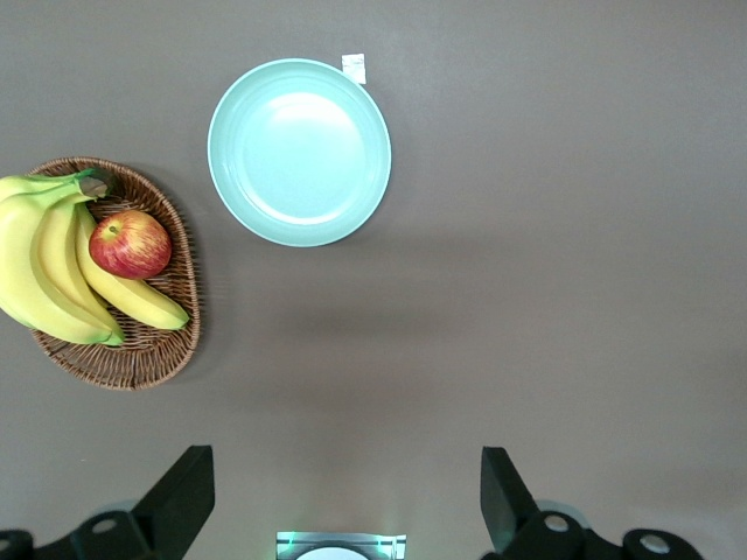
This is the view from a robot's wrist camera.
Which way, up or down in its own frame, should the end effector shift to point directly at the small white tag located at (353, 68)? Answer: Up.
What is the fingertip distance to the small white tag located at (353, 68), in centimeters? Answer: 43.7 centimeters.
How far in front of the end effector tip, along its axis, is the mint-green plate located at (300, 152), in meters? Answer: 0.360 meters.
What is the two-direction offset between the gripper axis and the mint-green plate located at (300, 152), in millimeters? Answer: Left by 76 millimeters, up by 180 millimeters.
